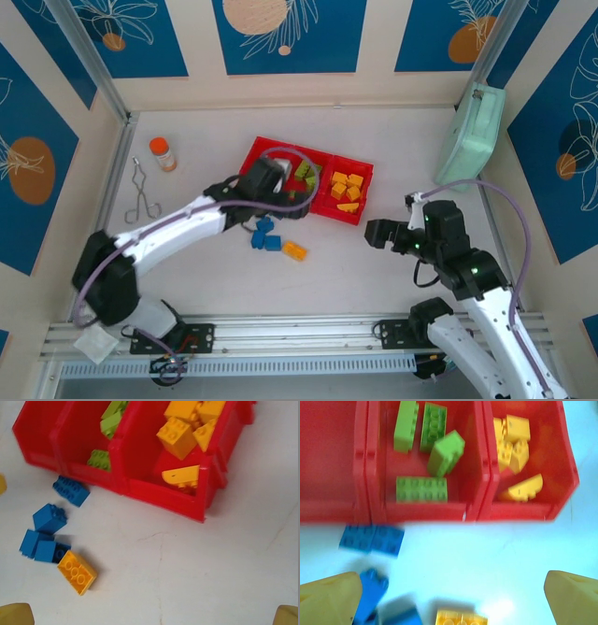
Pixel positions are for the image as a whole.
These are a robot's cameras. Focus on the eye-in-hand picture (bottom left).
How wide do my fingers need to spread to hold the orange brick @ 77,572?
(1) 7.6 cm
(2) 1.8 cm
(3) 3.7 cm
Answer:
(3)
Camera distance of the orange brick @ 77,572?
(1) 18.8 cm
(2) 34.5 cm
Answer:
(2)
